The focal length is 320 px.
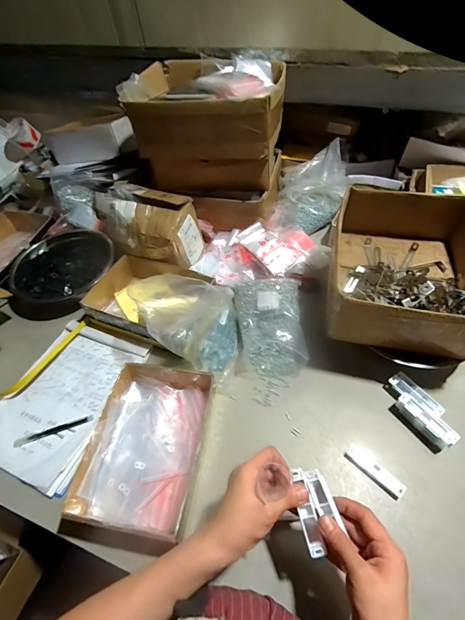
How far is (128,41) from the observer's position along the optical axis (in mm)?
841

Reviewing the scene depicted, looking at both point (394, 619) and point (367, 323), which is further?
point (367, 323)

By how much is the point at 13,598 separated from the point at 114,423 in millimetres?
475

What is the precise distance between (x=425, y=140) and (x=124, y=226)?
764 millimetres

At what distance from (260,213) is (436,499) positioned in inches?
27.22

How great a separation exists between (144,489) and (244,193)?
674 mm

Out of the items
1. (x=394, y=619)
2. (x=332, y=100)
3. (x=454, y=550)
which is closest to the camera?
(x=394, y=619)

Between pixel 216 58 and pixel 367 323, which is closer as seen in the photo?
pixel 367 323

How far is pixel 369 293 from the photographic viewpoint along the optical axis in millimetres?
606

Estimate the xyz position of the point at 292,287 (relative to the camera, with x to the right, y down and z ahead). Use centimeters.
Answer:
(13.3, -5.1, 70.5)

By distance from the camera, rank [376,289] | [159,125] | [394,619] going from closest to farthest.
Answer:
[394,619] → [376,289] → [159,125]

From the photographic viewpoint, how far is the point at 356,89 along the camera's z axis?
73.5cm

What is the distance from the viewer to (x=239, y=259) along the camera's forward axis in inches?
31.35

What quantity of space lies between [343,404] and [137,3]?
102.9 cm

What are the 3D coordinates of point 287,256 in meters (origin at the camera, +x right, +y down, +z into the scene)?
(0.132, -0.130, 0.768)

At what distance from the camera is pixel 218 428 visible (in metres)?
0.587

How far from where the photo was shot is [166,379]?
0.602m

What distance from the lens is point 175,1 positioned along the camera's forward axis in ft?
2.459

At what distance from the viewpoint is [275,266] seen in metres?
0.758

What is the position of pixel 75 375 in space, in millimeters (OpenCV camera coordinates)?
(-320, 134, 649)

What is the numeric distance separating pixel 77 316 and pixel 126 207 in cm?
28.3

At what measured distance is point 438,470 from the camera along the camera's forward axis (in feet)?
1.671

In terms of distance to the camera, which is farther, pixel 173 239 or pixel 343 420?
pixel 173 239
